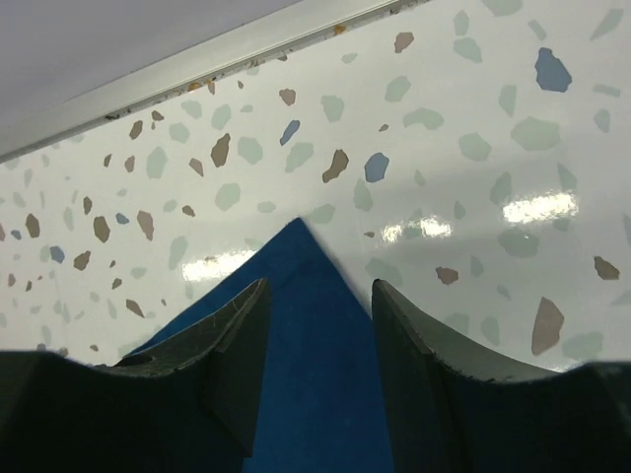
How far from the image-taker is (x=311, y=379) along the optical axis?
0.726ft

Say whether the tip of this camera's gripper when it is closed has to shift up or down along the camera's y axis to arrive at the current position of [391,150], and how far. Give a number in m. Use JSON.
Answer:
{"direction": "up", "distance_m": 0.065}

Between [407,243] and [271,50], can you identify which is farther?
[271,50]

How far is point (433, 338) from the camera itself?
0.291 feet

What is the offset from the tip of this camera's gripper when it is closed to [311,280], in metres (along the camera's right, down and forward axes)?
(-0.006, 0.003, 0.068)

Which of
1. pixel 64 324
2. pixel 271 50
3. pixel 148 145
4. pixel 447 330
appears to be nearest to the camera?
pixel 447 330

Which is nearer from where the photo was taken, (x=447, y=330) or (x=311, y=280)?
(x=447, y=330)

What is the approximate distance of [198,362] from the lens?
0.072 metres

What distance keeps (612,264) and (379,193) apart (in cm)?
11.1

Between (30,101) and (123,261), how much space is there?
0.130 m

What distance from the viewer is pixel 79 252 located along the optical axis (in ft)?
0.913

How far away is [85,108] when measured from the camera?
269 mm

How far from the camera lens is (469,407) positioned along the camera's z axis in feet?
0.168

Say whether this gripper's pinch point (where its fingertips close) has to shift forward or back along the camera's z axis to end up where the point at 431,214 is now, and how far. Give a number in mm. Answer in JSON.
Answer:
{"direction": "forward", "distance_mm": 46}

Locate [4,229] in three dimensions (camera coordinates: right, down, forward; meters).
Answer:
(-0.254, -0.011, 0.305)

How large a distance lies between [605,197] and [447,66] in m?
0.094

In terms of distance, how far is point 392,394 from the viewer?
0.108 m

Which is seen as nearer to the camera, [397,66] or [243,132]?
[397,66]

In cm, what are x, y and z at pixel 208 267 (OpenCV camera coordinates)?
(-7.2, 1.6, 24.2)

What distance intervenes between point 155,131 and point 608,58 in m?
0.247

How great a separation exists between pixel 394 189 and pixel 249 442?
13.7 cm

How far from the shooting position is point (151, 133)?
25.0cm

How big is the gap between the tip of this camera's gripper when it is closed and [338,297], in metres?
0.066

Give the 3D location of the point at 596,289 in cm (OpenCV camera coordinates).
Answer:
(12.3, 2.1, 17.3)

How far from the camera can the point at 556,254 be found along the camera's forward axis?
17.7cm

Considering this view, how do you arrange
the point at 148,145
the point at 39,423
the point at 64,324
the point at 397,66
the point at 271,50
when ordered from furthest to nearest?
1. the point at 64,324
2. the point at 148,145
3. the point at 271,50
4. the point at 397,66
5. the point at 39,423
